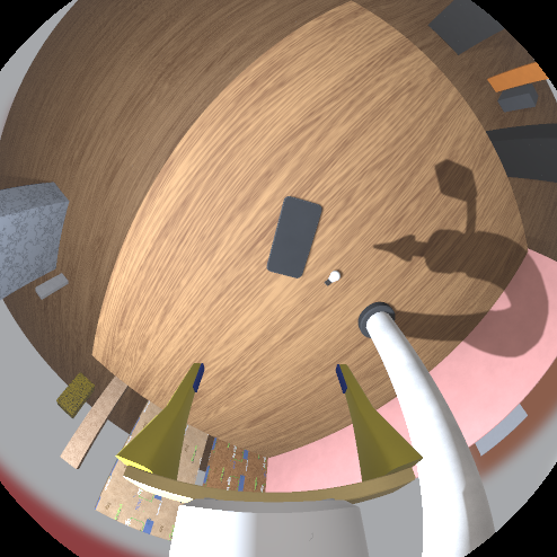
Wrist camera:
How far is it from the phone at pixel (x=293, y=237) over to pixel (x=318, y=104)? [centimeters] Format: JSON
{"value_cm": 27}
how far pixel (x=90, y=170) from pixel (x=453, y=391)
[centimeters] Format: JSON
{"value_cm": 222}
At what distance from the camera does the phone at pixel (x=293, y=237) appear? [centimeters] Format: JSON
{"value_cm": 38}
